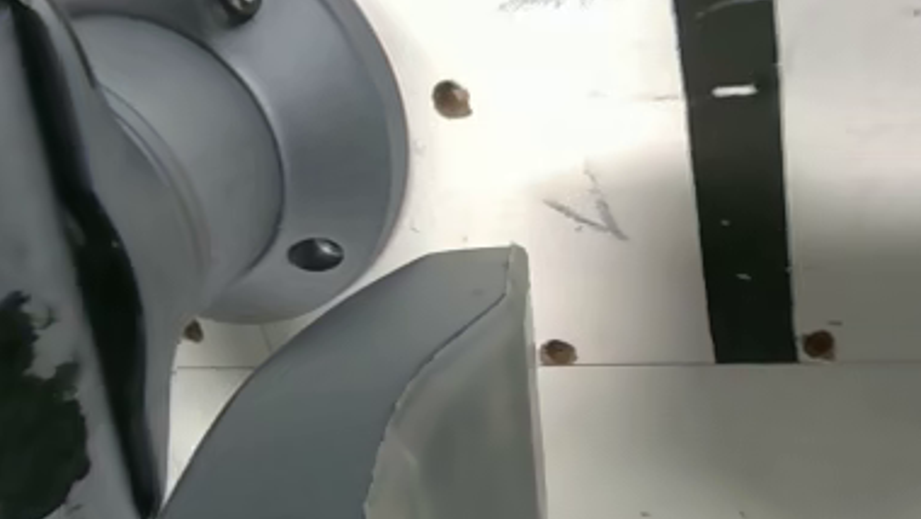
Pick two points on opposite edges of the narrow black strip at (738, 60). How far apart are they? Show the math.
Actual size ≈ 1.9 cm
Edges: (681, 65), (777, 58)
Apparent size = √((777 − 681)² + (65 − 58)²) = 96 px
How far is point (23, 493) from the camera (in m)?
0.145
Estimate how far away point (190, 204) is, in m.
0.180
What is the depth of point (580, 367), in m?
0.245
